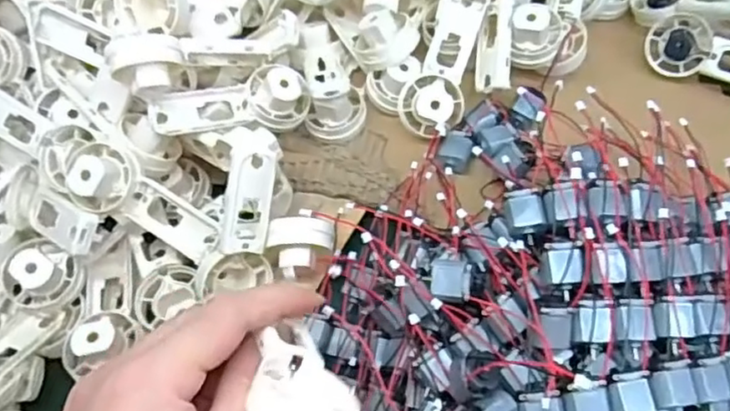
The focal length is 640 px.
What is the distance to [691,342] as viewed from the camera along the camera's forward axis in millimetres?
290

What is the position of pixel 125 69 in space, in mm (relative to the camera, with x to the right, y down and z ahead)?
(-126, -72, 351)

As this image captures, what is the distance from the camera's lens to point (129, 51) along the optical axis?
13.68 inches

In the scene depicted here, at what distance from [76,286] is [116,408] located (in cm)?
17.3

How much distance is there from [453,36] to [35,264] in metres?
0.27

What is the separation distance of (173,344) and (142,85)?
0.17 metres

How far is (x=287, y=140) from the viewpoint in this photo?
16.78 inches

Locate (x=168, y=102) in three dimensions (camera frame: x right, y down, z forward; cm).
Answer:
(-11.2, -5.9, 37.7)

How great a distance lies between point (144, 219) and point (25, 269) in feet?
0.21

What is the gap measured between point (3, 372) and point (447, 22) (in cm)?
31.4

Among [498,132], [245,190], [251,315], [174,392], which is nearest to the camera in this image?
[174,392]

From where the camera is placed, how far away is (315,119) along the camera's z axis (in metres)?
0.41

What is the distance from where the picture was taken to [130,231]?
39.0cm

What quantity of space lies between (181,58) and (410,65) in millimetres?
135

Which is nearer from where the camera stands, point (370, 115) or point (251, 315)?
point (251, 315)

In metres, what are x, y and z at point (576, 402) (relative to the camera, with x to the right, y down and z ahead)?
(0.091, 0.084, 0.271)

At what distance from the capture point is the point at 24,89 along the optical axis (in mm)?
414

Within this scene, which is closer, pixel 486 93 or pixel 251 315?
pixel 251 315

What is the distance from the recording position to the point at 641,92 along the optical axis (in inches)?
16.93

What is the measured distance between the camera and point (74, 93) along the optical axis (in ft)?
1.30

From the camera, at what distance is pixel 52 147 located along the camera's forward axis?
388 millimetres

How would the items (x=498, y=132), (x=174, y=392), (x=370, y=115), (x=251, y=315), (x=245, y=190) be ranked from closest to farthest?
(x=174, y=392) → (x=251, y=315) → (x=245, y=190) → (x=498, y=132) → (x=370, y=115)

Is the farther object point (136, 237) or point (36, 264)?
point (136, 237)
